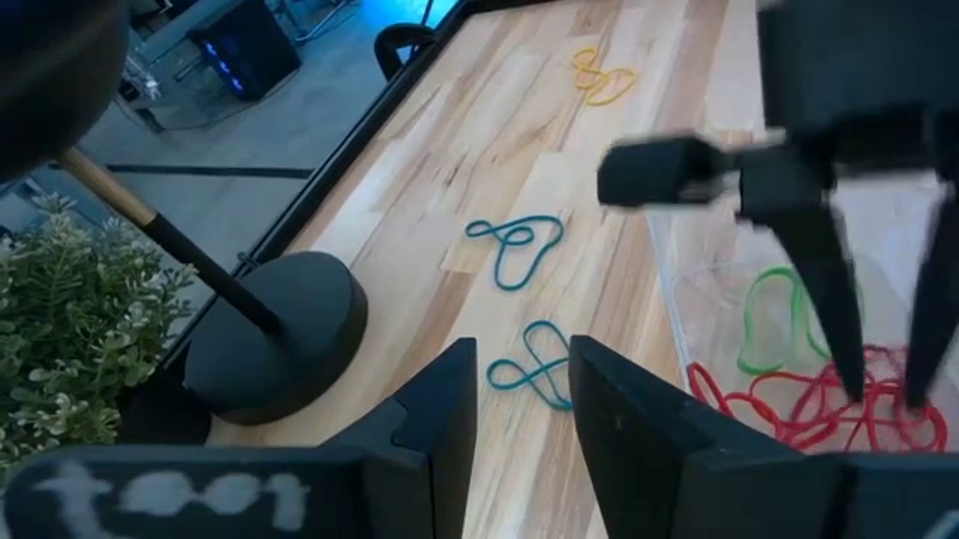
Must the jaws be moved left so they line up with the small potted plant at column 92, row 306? Yes.
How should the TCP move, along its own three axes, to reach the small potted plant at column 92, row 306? 22.9cm to the left; 5.3cm down; 14.9cm forward.
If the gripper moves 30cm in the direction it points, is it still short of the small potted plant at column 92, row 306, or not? No.
